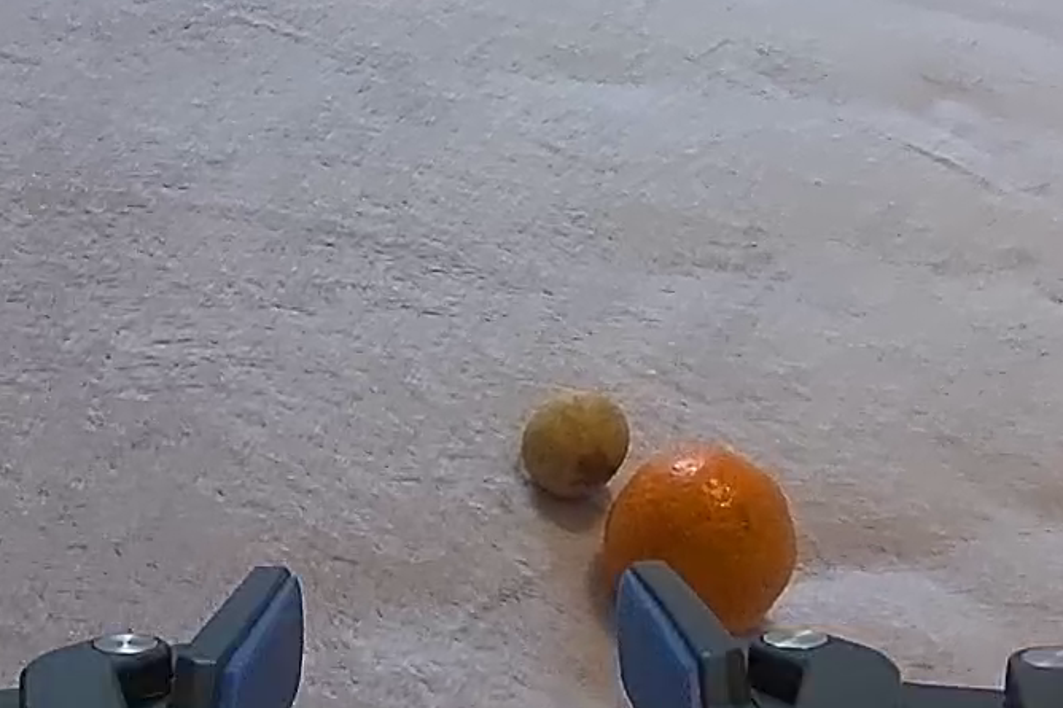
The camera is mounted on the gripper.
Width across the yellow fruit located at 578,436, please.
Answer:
approx. 2.8 cm
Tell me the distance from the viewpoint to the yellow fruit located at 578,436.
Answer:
approx. 30.0 cm
